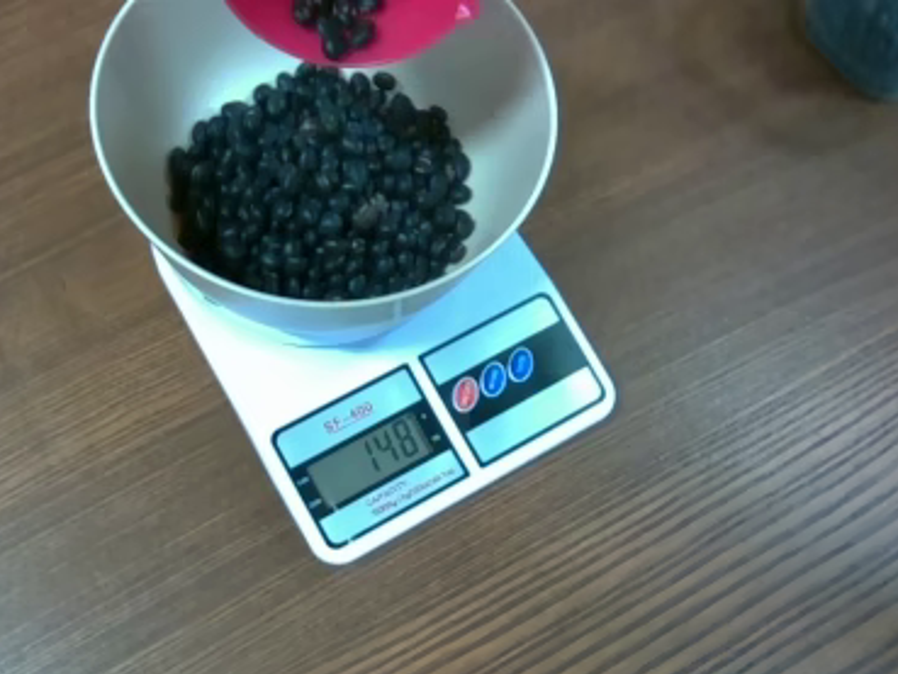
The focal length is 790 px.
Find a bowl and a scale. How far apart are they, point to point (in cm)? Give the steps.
Bowl: pixel (183, 62), depth ≈ 32.0 cm
Scale: pixel (395, 422), depth ≈ 33.5 cm
Offset across the image ≈ 17.0 cm
Depth offset = 33.5 − 32.0 = 1.5 cm
Straight-line distance = √(offset across the image² + depth offset²) = √(17.0² + 1.5²) = 17.1 cm
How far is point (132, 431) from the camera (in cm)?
34.8
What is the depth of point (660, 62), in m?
0.419
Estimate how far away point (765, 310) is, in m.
0.381
